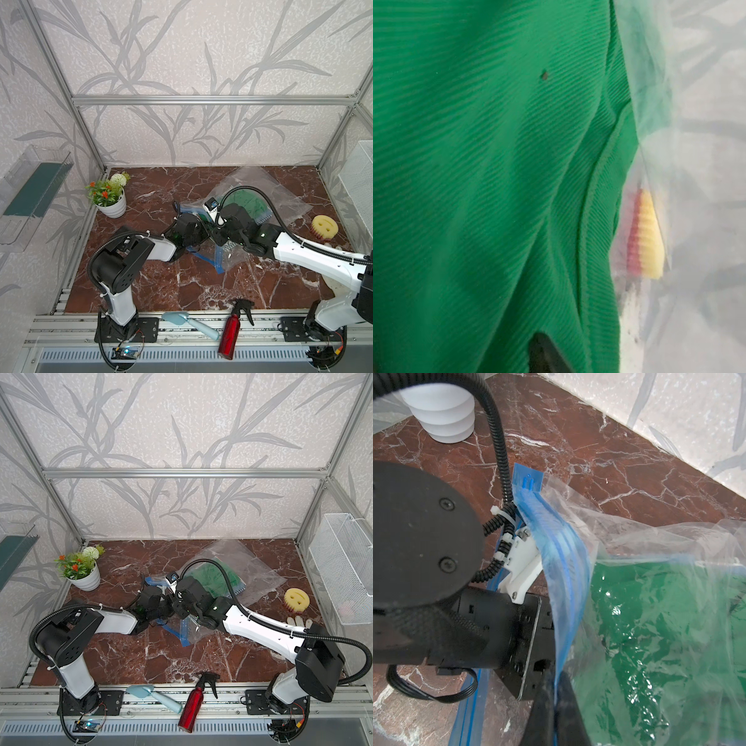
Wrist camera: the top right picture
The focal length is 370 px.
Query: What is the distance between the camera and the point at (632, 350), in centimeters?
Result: 54.6cm.
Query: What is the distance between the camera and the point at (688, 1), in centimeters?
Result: 70.1cm.
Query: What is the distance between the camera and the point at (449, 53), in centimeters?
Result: 8.1cm.
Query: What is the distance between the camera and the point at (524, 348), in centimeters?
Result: 11.2cm.
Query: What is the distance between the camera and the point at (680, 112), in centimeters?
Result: 69.8cm.
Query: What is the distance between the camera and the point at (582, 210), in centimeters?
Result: 18.2cm.
